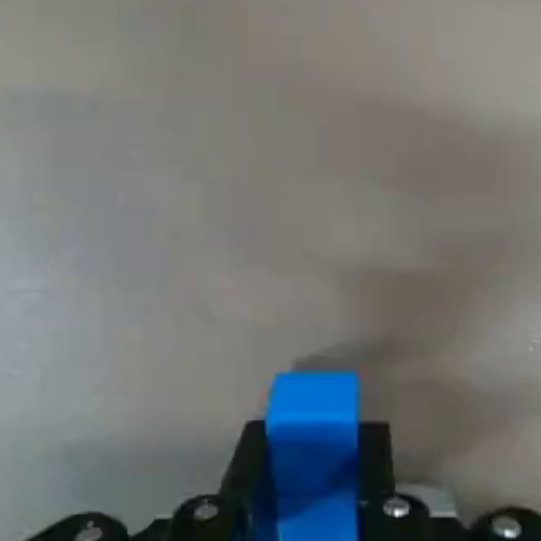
How long is a straight line from the fingertips to the blue cube located at <314, 424>?
1: 1.8 inches
2: 1.0 inches
2
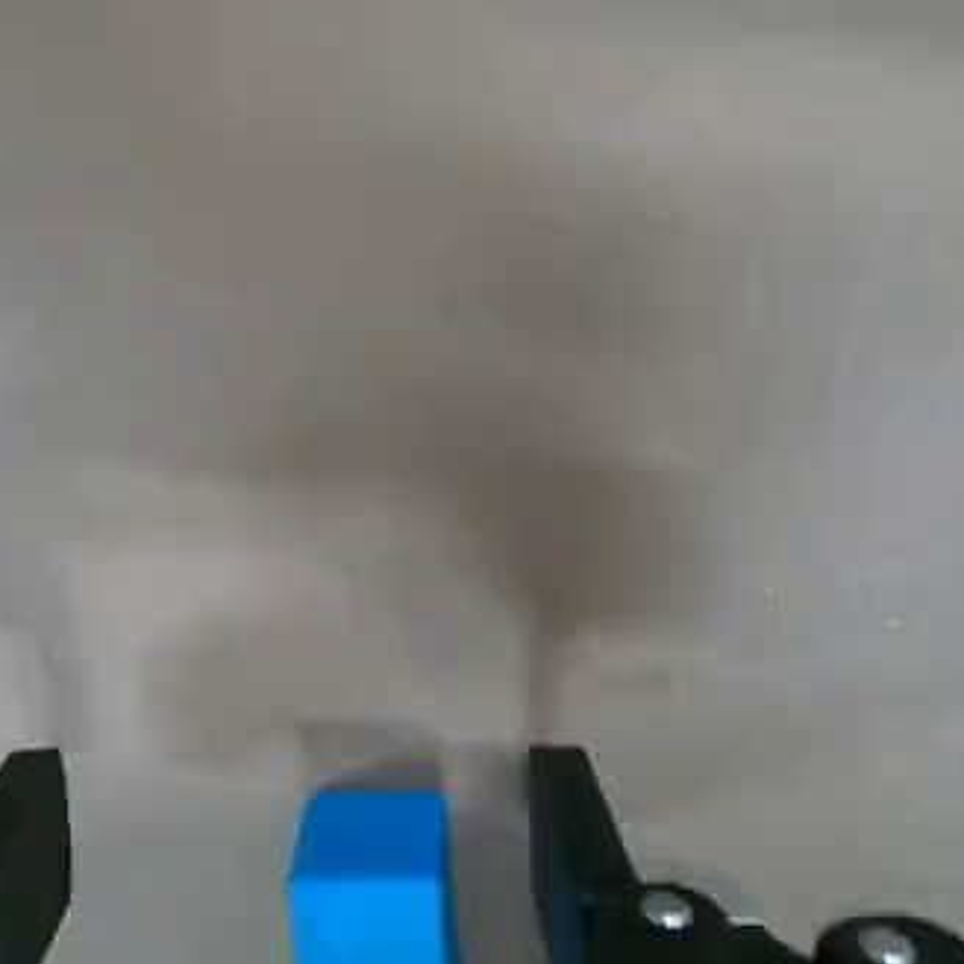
How long is a straight line from the fingertips to the blue cube located at <374, 889>?
0.8 inches.
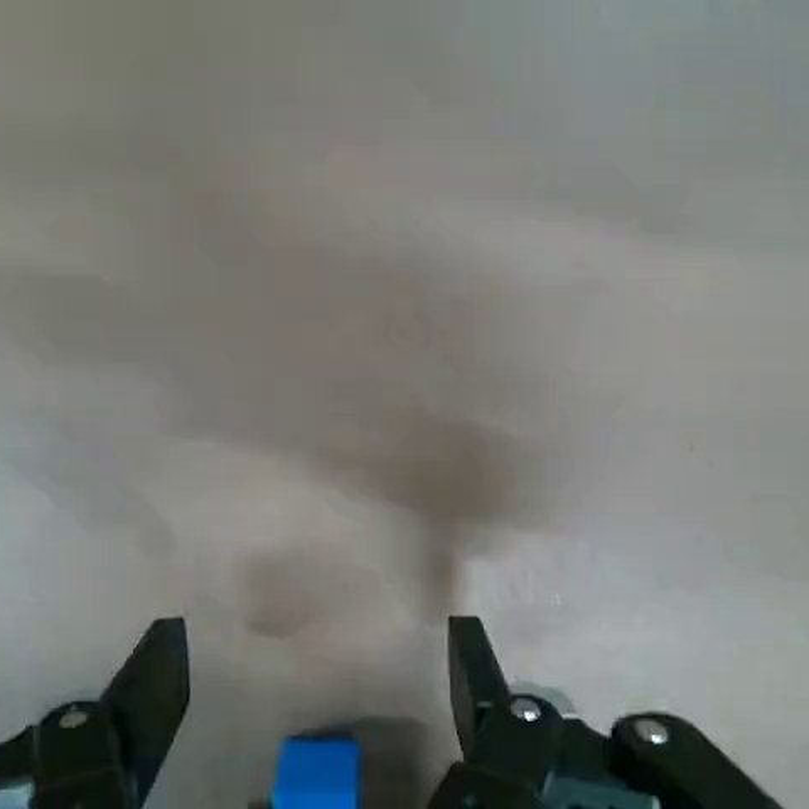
How long is a straight line from the fingertips to the blue cube located at <317, 771>?
1: 0.7 inches
2: 1.3 inches
3: 4.1 inches
4: 2.3 inches
2
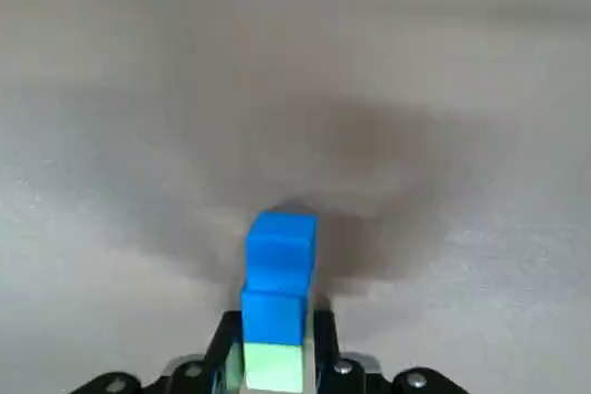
How long is a straight line from the fingertips to the blue cube located at <279, 266>?
1: 1.6 inches
2: 3.2 inches
1
